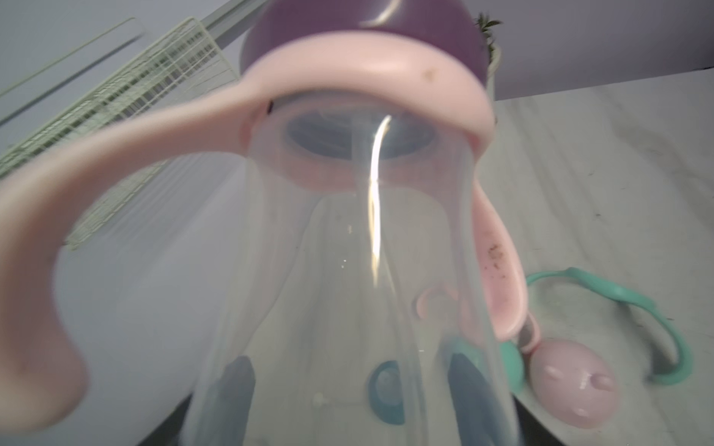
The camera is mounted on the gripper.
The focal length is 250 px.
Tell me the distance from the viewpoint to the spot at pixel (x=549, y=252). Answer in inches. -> Roughly 13.7 in.
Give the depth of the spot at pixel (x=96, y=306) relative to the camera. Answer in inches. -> Roughly 15.3 in.
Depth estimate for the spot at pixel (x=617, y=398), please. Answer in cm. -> Roughly 22.8 cm.
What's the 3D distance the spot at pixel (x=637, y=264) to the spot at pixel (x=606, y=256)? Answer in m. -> Roughly 0.026 m.
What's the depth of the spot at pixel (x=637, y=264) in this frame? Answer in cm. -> Roughly 29.9 cm.
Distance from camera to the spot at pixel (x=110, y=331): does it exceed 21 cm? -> Yes.
